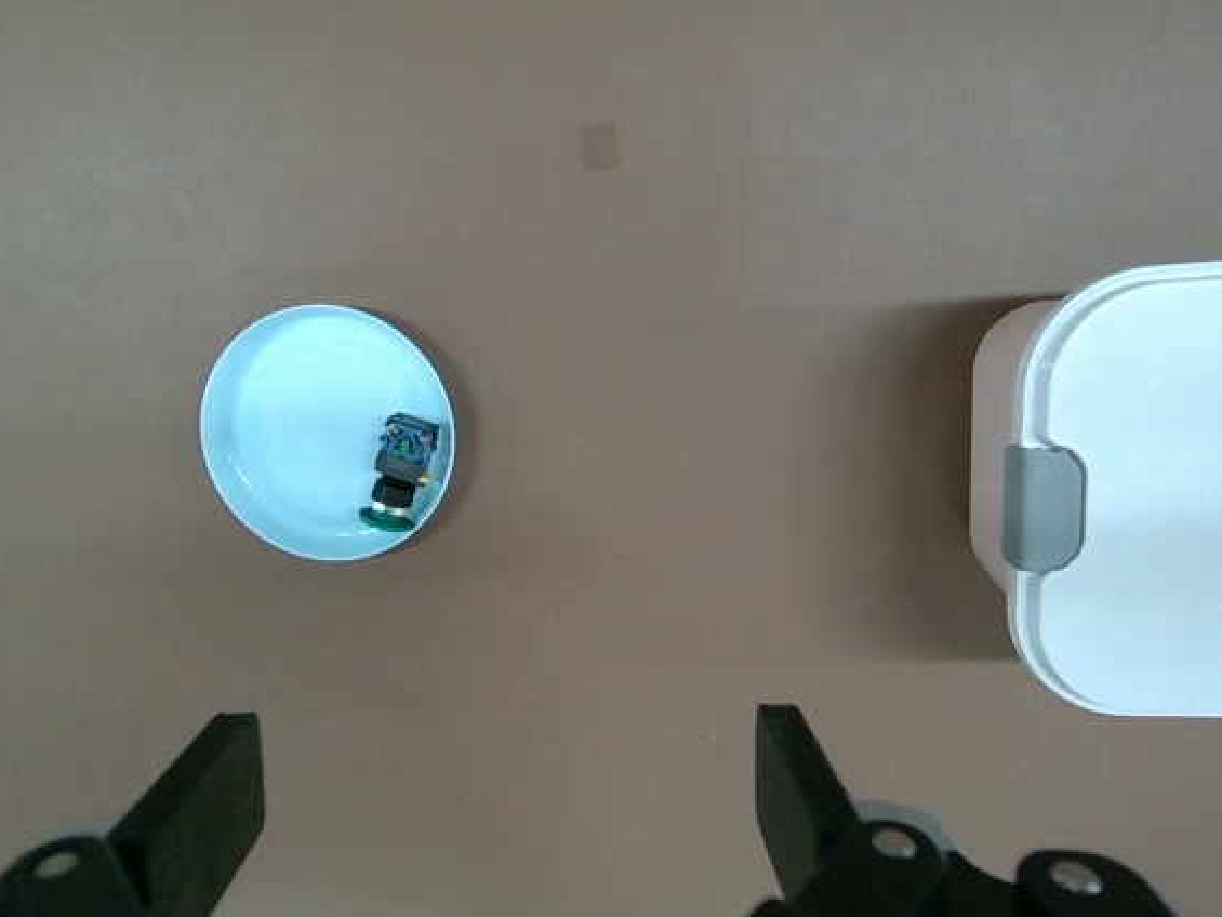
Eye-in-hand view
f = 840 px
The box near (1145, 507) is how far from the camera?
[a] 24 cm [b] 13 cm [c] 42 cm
c
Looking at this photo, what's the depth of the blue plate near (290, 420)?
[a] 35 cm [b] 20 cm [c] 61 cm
c
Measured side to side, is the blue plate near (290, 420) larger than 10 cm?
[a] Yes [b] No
a
